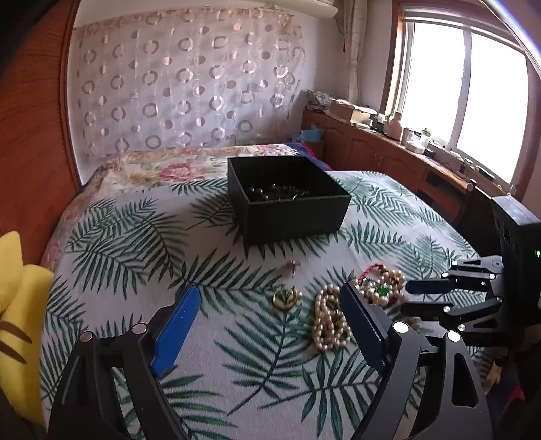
depth of the spot at column 154, row 330: 6.9 cm
sensor-to-spot at column 337, row 279 distance: 20.8 cm
nearer to lens (the spot at column 252, row 403 / the spot at column 437, row 192): the spot at column 252, row 403
the spot at column 233, row 133 camera depth: 194.3 cm
range to the spot at column 160, row 69: 123.0 cm
